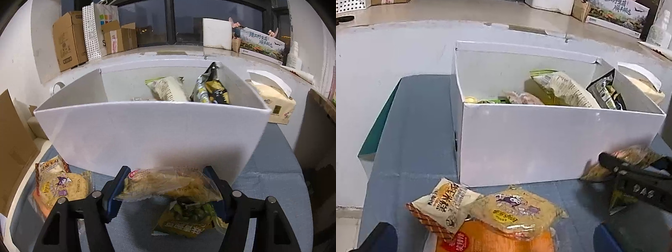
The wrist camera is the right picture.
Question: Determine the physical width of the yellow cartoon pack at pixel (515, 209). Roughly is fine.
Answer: 80 millimeters

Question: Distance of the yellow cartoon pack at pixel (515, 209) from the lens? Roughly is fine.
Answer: 239 millimeters

